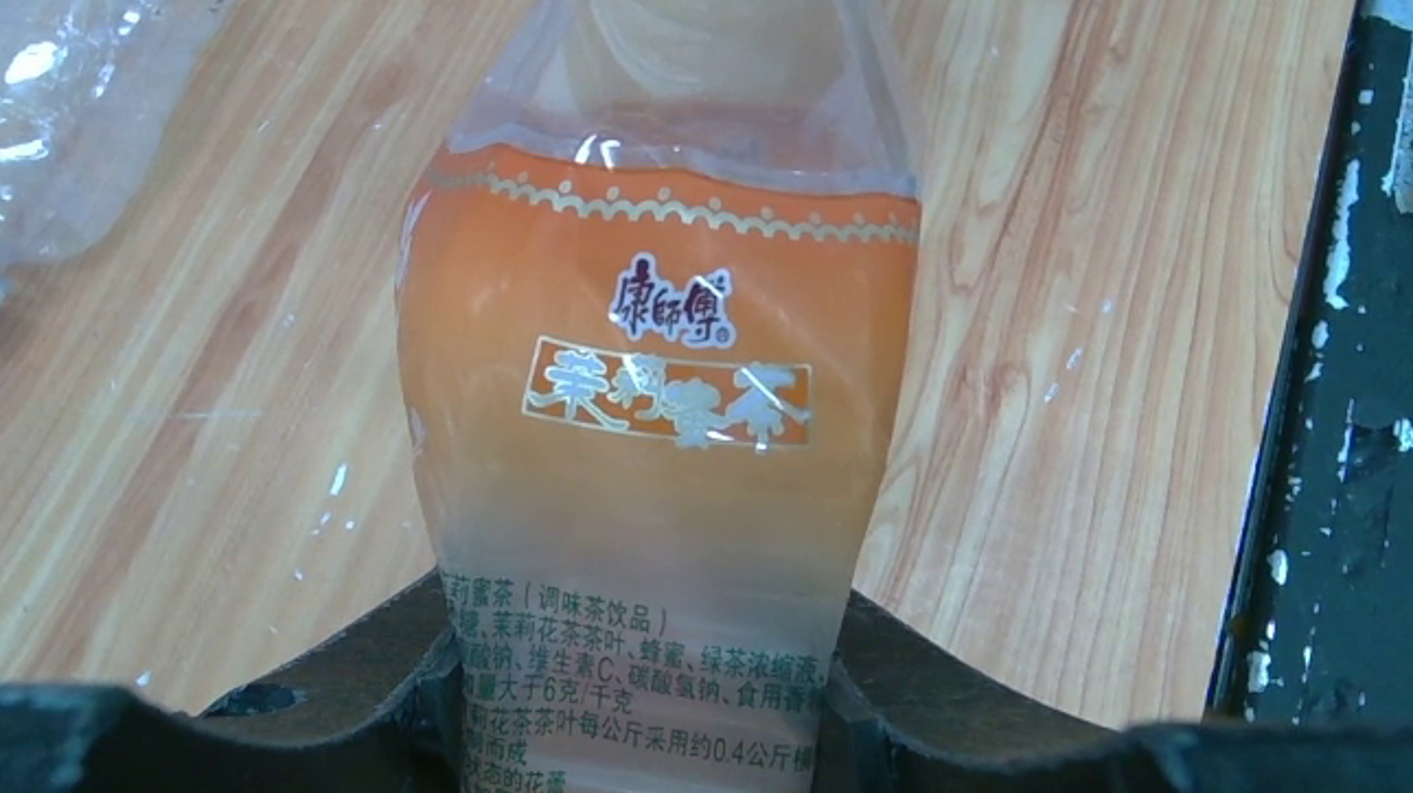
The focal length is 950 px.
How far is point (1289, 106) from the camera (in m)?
0.243
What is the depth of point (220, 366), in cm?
27.3
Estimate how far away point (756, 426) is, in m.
0.076
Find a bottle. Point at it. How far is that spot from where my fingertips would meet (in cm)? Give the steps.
Where the fingertips would meet: pixel (637, 519), depth ≈ 14.9 cm
Bottle: pixel (658, 266), depth ≈ 7.7 cm
Forward = object depth − fingertip depth = 7.7 − 14.9 = -7.2 cm
Right of the fingertips ≈ 0.2 cm
Down from the fingertips ≈ -2.9 cm
Distance = √(forward² + right² + down²) = √((-7.2)² + 0.2² + (-2.9)²) = 7.8 cm
